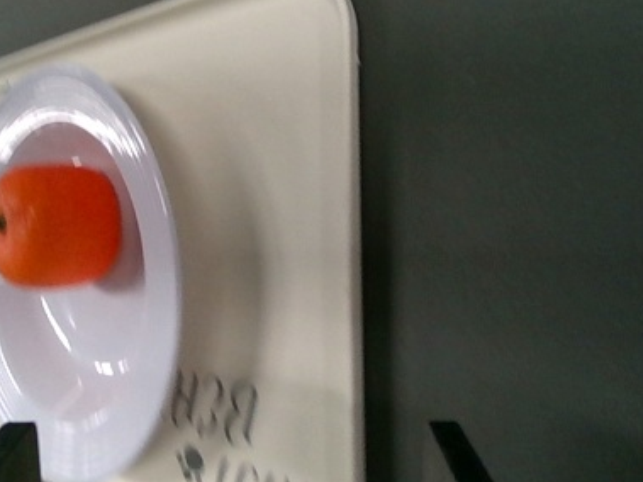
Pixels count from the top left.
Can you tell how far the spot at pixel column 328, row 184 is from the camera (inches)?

I'd say 10.6 inches.

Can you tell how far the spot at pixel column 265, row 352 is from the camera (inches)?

I'd say 11.6 inches.

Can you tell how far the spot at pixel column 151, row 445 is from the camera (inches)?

I'd say 13.7 inches.

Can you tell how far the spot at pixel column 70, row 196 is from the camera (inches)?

I'd say 12.8 inches.

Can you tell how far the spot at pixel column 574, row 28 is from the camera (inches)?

I'd say 8.3 inches.

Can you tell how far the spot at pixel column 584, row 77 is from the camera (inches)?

I'd say 8.3 inches.

